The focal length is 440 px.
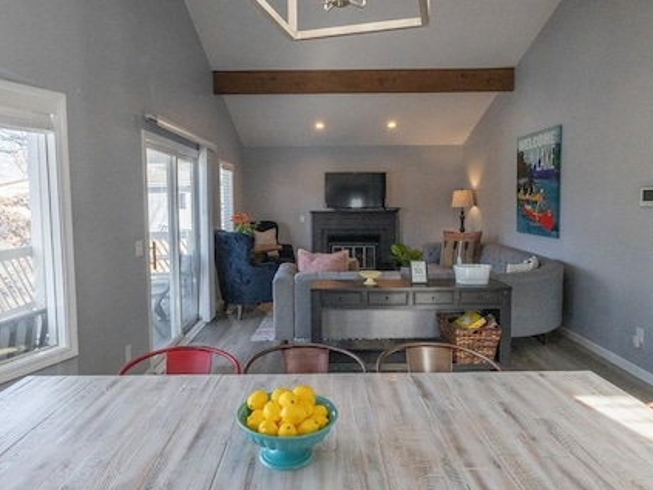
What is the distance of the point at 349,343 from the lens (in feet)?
12.4

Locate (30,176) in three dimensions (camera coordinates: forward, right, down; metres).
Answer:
(2.31, -1.61, -0.37)

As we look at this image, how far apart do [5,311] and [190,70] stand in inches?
126

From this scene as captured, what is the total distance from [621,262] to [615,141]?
39.2 inches

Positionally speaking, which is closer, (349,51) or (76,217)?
(76,217)

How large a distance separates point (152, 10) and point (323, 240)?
4.86 meters

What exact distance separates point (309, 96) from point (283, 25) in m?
4.80

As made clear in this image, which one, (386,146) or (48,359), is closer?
(48,359)

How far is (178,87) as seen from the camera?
4.12 meters

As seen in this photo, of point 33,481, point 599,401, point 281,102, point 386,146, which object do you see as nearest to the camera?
point 33,481

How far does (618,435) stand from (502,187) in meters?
5.14

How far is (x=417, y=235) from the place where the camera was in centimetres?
795

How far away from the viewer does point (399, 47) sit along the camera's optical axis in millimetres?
5214

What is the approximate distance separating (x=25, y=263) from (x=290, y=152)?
578 centimetres

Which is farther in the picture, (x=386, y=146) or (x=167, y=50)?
(x=386, y=146)

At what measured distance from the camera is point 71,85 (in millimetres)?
2397

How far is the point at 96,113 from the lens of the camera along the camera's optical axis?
8.70ft

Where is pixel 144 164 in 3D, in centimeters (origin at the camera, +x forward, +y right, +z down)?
(332, -142, -63)

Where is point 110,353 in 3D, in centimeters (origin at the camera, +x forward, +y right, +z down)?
(286, -143, 71)

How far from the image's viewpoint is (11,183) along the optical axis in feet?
7.31

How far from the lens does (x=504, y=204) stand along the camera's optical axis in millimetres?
5955

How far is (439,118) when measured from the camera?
6854 millimetres

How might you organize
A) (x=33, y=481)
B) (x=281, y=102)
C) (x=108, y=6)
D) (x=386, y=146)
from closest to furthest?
(x=33, y=481)
(x=108, y=6)
(x=281, y=102)
(x=386, y=146)
